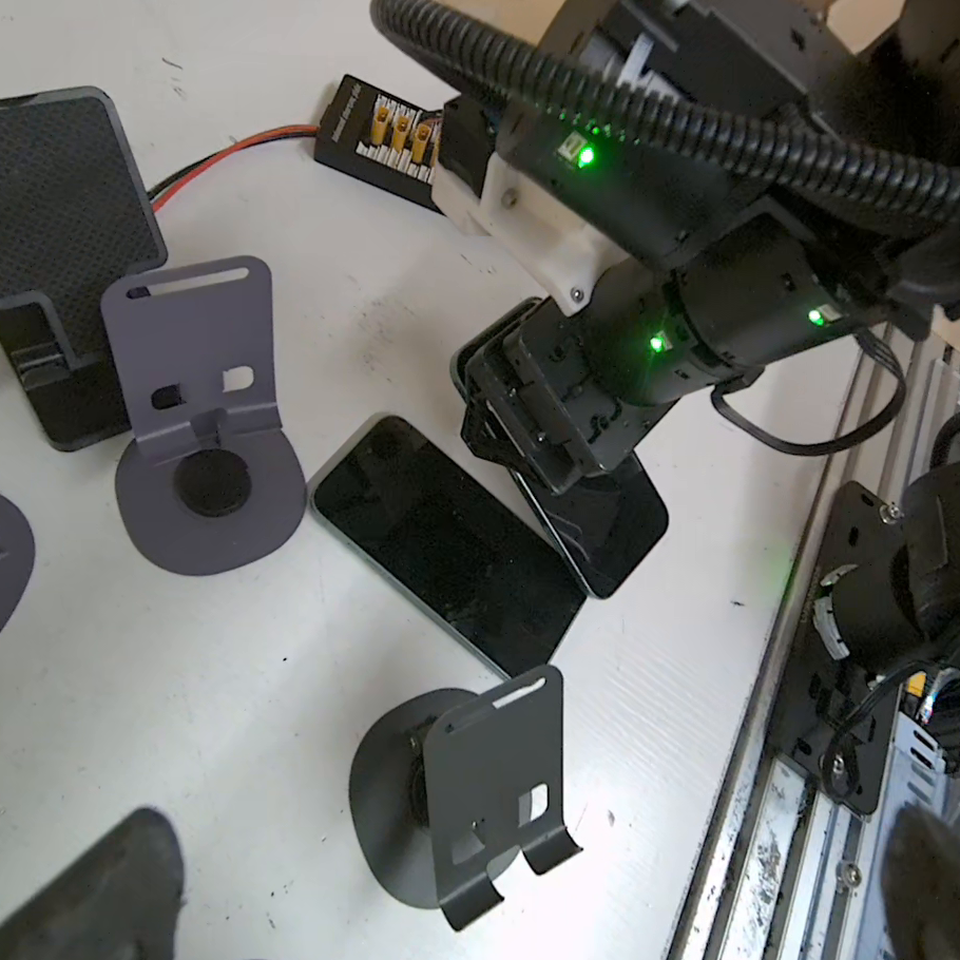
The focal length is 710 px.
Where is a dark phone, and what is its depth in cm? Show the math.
Position in the image: (445, 537)
Endpoints: (344, 453), (560, 642)
Span in pixels = sqrt((560 - 344)^2 + (642 - 453)^2) = 287 px
True span ≈ 14.7 cm
Distance = focal length * true span / span in pixels = 710 * 14.7 / 287 = 36.4 cm
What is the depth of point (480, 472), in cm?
40.2
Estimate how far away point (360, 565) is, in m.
0.35
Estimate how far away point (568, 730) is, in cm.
35.7
